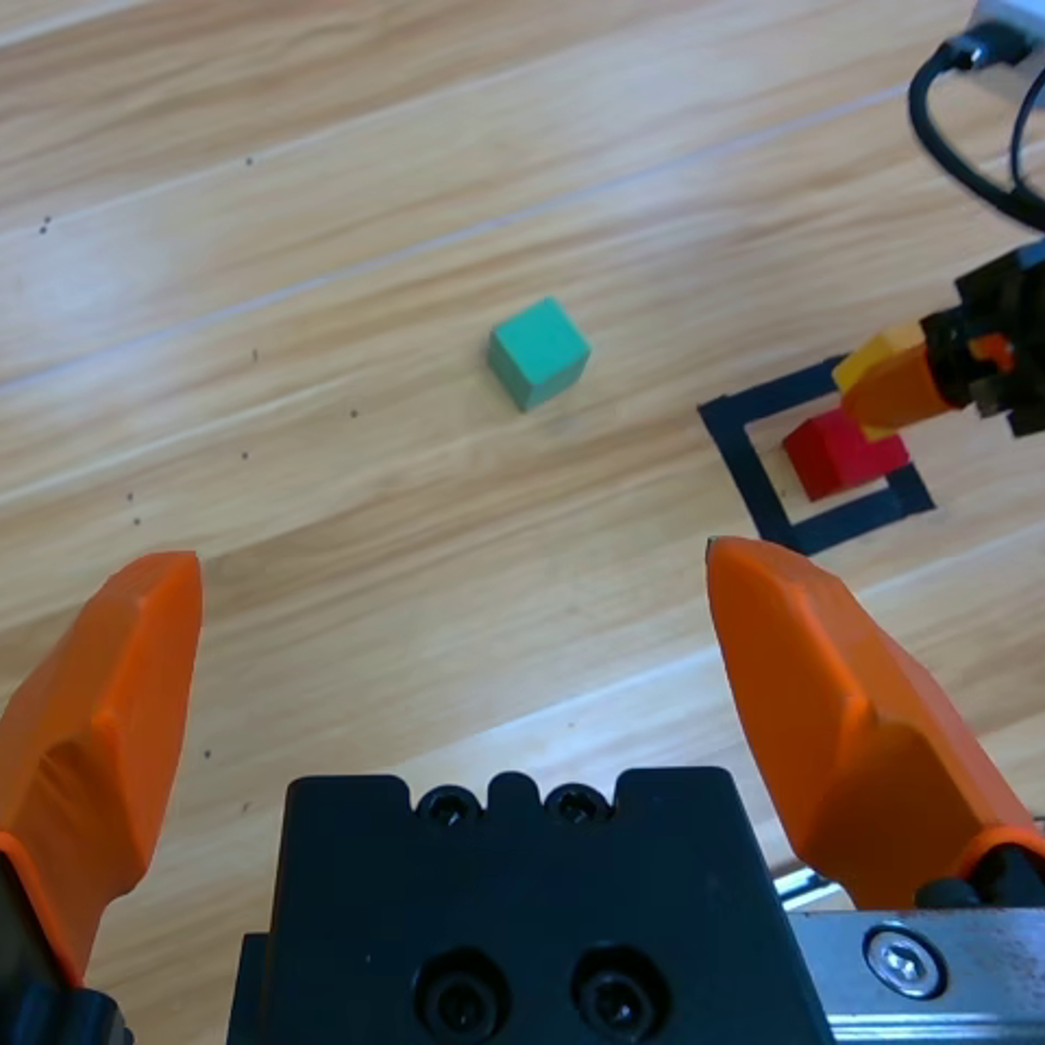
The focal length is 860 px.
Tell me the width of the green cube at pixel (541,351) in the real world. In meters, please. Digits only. 0.052
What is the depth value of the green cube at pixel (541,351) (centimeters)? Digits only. 46.2
